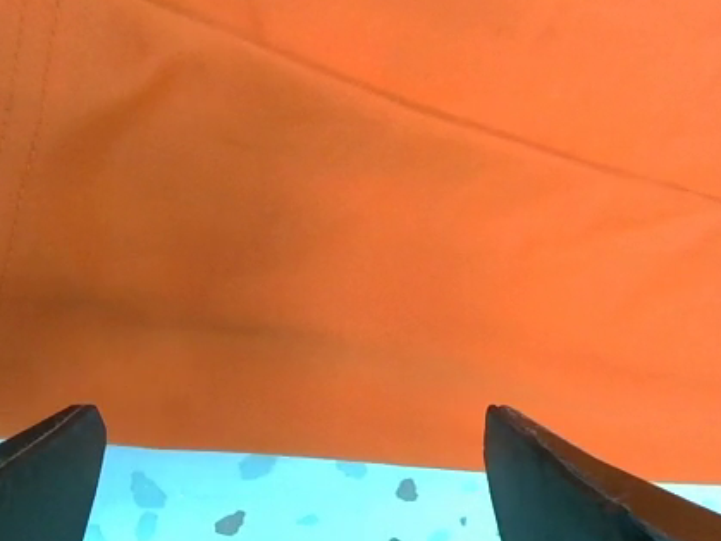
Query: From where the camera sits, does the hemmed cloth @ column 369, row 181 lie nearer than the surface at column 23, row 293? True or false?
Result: False.
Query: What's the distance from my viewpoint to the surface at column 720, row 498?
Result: Roughly 32 centimeters from the viewpoint.
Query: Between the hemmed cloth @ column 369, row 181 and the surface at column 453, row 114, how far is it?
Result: About 4 centimeters apart.
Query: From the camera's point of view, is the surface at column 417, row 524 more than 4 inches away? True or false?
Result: True.
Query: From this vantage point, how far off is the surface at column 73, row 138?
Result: Looks like 17 centimeters.
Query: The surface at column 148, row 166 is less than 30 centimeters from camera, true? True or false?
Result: True.
